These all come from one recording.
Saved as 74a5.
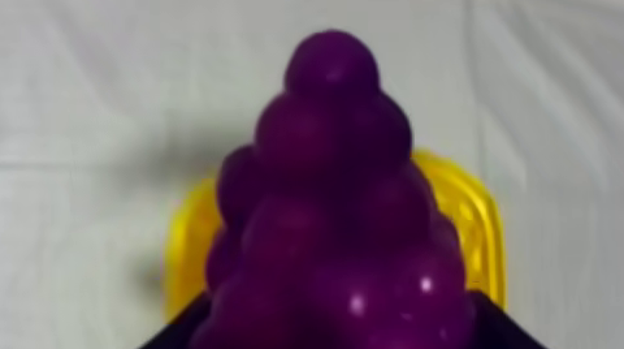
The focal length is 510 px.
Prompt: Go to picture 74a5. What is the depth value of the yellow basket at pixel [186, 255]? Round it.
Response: 23 cm

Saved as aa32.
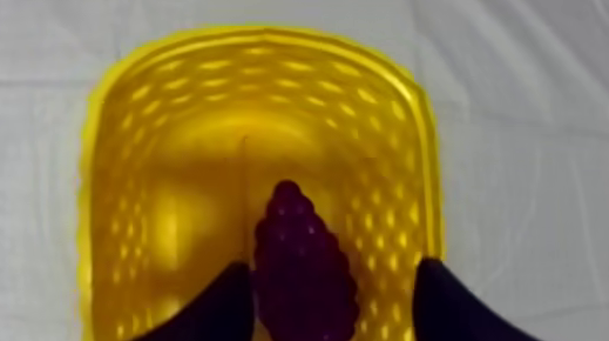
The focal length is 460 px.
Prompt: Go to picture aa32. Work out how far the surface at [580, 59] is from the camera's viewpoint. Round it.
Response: 40 cm

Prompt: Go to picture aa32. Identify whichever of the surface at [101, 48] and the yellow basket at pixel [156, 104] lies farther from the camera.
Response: the surface at [101, 48]

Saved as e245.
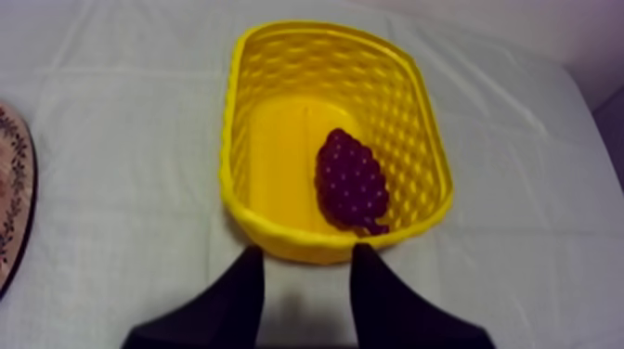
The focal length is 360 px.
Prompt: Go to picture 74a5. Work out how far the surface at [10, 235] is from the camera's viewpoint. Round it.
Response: 31 cm

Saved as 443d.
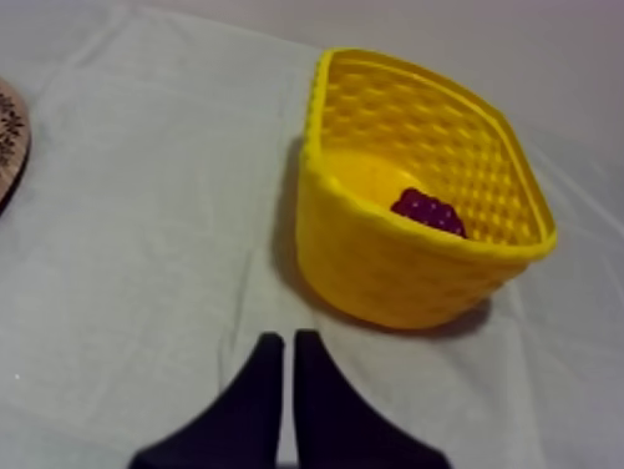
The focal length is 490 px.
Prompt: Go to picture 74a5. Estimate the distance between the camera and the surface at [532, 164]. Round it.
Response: 38 cm

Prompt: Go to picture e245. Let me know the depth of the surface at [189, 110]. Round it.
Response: 37 cm

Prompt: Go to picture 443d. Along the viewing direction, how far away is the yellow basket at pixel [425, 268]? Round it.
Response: 27 cm

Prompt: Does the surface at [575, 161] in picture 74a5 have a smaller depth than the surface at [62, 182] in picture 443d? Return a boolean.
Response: false

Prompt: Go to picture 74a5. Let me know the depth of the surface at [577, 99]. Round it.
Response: 40 cm

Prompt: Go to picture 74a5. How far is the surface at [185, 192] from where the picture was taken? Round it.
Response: 34 cm

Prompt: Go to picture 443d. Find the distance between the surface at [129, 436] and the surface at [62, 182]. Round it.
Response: 20 cm

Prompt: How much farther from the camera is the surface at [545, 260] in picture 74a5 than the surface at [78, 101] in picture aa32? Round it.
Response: 7 cm

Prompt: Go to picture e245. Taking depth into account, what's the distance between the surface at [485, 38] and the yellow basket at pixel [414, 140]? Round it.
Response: 40 cm

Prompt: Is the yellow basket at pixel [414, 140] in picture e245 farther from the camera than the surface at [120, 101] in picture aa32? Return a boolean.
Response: true

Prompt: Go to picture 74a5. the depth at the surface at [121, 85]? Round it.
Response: 35 cm

